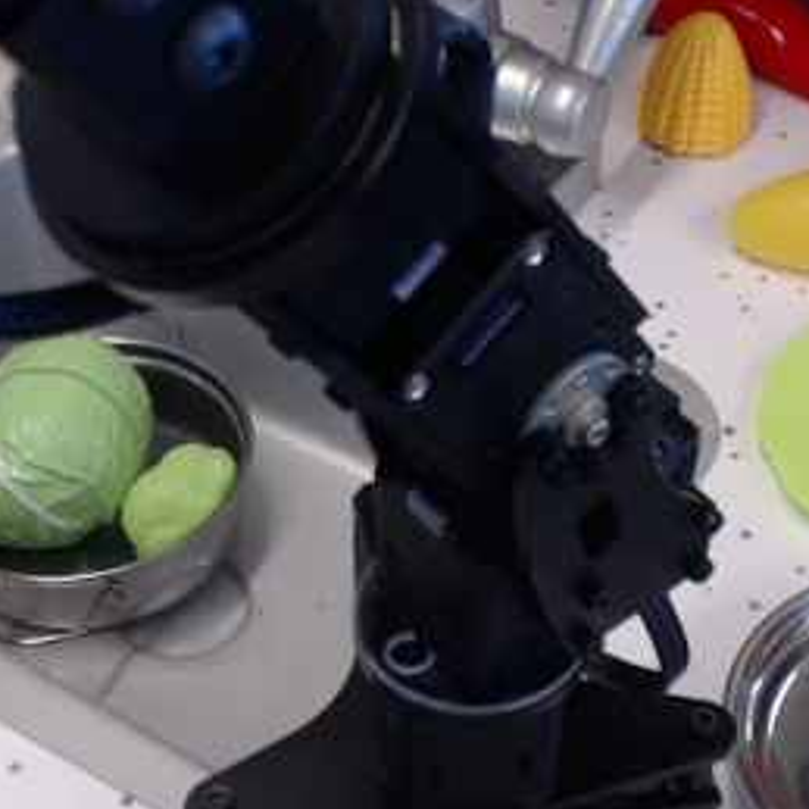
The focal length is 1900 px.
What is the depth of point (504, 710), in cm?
30.1
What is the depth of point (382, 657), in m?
0.307
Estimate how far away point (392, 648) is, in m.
0.309
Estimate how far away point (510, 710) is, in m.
0.302
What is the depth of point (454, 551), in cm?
28.4
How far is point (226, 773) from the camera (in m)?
0.345
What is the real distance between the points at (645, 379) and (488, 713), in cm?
6.9
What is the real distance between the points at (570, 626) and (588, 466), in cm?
3.6
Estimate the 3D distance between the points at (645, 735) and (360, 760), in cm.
5.3
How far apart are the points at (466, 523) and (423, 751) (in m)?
0.055
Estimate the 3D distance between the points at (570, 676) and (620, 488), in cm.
4.5
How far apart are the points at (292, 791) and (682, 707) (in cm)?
7.5
